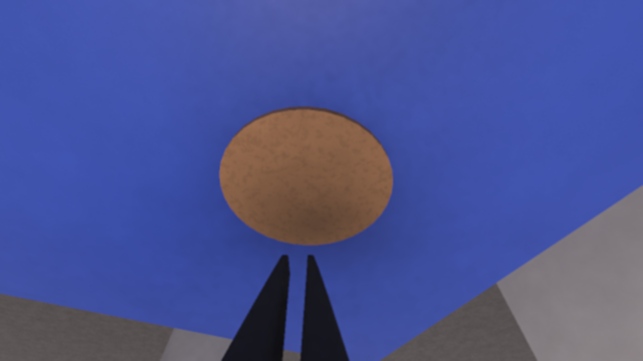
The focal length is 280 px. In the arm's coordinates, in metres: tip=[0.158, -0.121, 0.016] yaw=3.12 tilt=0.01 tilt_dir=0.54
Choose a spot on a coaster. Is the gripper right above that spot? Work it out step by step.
Coaster: at (305, 175)
Going straight down, the gripper lands at: (305, 192)
Error right in the picture ≈ 0.001 m
Error up in the picture ≈ 0.012 m
Picture right, in the arm's axes = (cos(yaw), sin(yaw)) = (cos(3.12), sin(3.12)) = (-1.000, 0.022)
Picture up, in the arm's axes = (-sin(yaw), cos(yaw)) = (-0.022, -1.000)
Move = error right × picture right + error up × picture up = 0.001 × (-1.000, 0.022) + 0.012 × (-0.022, -1.000) = (-0.001, -0.012) m
Goal = tip + move = (0.158, -0.121) + (-0.001, -0.012) = (0.157, -0.133) m
Length of the move = √((-0.001)² + (-0.012)²) = 0.012 m
Lined up (within 0.02 m)? 0.012 < 0.02, so yes
